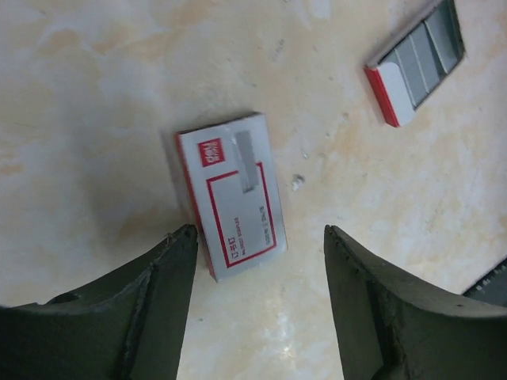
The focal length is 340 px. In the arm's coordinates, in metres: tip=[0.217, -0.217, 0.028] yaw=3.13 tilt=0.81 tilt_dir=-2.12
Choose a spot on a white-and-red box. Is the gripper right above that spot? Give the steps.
White-and-red box: at (225, 150)
Spot straight below the gripper: (252, 230)
Error right in the image ≈ -0.013 m
Error up in the image ≈ 0.037 m
Image right, in the arm's axes = (cos(yaw), sin(yaw)) = (cos(3.13), sin(3.13)) = (-1.000, 0.012)
Image up, in the arm's axes = (-sin(yaw), cos(yaw)) = (-0.012, -1.000)
Move = error right × image right + error up × image up = -0.013 × (-1.000, 0.012) + 0.037 × (-0.012, -1.000) = (0.013, -0.037) m
Target = tip + move = (0.217, -0.217) + (0.013, -0.037) = (0.230, -0.254) m
Length of the move = √(0.013² + (-0.037)²) = 0.039 m
Lined up (within 0.02 m)? 0.039 ≥ 0.02, so no
